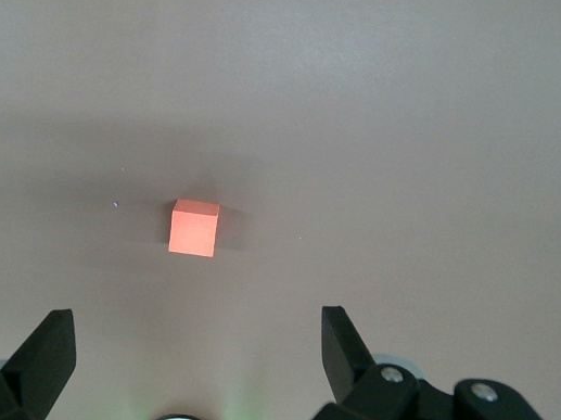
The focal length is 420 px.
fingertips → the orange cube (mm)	412
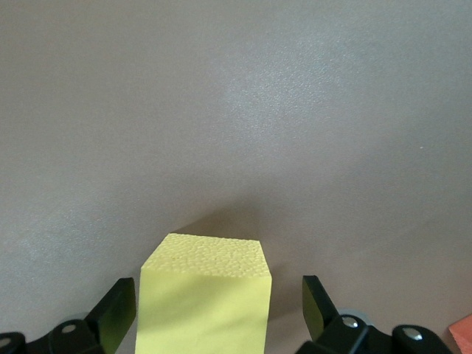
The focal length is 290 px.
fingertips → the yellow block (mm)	42
